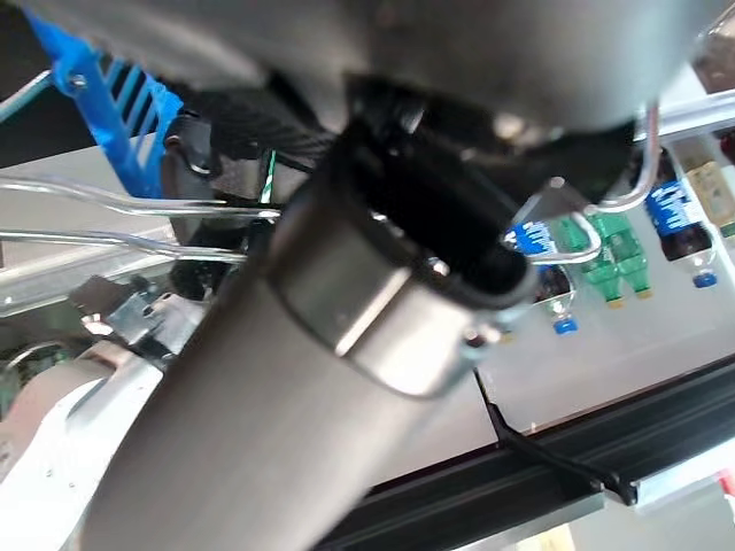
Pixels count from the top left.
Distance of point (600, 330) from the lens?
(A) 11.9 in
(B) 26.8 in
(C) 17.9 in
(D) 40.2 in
(B) 26.8 in
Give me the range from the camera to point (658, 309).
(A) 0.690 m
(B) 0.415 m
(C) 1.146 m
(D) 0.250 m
(A) 0.690 m
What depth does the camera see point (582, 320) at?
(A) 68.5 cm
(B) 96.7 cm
(A) 68.5 cm
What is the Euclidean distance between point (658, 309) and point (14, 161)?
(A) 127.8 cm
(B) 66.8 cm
(A) 127.8 cm
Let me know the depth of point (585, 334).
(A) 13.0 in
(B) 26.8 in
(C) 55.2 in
(B) 26.8 in
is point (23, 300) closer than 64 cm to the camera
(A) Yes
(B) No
(A) Yes
